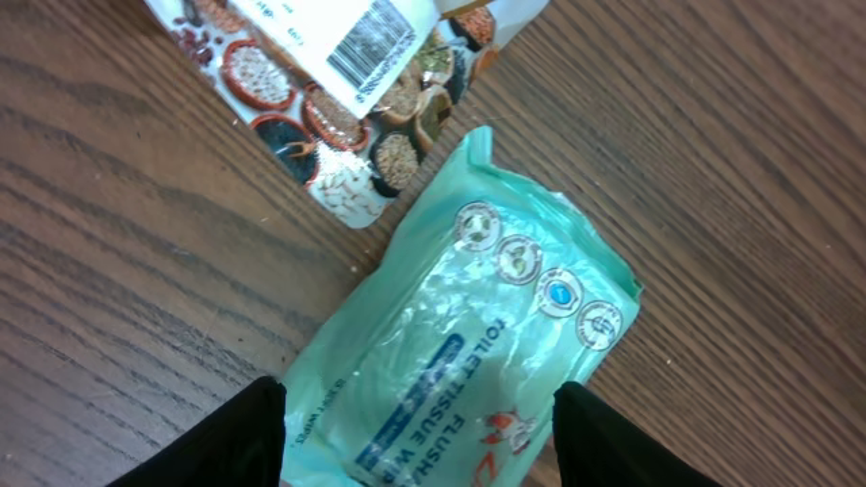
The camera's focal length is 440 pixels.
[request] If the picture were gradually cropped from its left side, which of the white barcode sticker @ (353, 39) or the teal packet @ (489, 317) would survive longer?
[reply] the teal packet
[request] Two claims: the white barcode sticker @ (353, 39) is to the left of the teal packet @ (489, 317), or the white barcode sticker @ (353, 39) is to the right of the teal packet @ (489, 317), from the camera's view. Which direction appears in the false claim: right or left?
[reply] right
